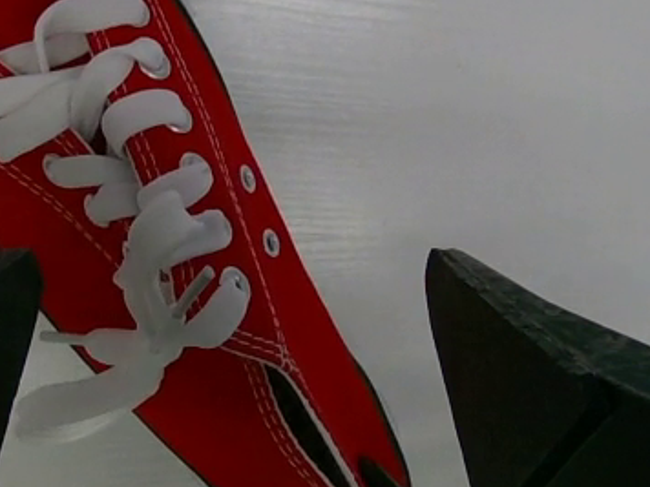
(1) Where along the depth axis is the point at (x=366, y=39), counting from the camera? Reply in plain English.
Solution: Relative to the camera, the point at (x=366, y=39) sits at a depth of 260 mm.
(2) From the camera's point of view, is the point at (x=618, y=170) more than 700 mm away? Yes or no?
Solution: no
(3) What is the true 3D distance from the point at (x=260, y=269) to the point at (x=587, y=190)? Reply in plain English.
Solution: In the real scene, the point at (x=260, y=269) and the point at (x=587, y=190) are separated by 197 mm, point to point.
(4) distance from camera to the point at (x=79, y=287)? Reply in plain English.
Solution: The z-distance from the camera to the point at (x=79, y=287) is 195 mm.
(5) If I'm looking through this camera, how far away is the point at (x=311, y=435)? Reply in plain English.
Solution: By my estimate, the point at (x=311, y=435) is 191 mm from the camera.
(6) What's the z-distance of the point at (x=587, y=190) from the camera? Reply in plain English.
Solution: From the viewpoint of this photo, the point at (x=587, y=190) is 323 mm away.
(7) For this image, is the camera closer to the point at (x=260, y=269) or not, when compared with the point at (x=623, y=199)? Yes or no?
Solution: yes
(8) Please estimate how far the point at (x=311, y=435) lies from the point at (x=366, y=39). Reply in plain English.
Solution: Straight-line distance, the point at (x=311, y=435) to the point at (x=366, y=39): 144 mm.
